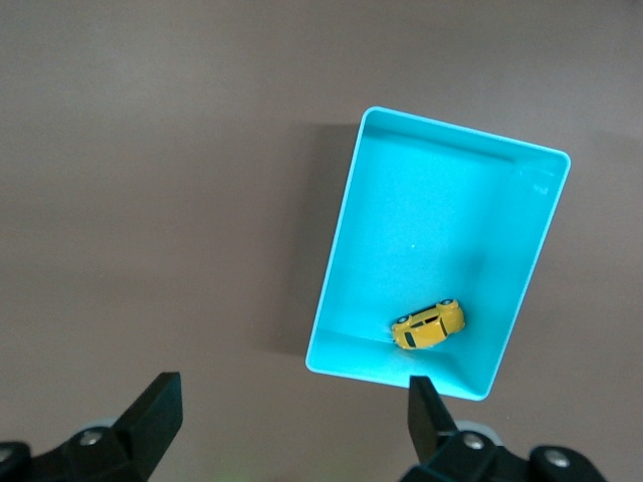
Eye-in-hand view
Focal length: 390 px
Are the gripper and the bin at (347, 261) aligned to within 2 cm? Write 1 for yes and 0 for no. 0
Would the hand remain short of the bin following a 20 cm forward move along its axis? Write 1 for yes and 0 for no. 1
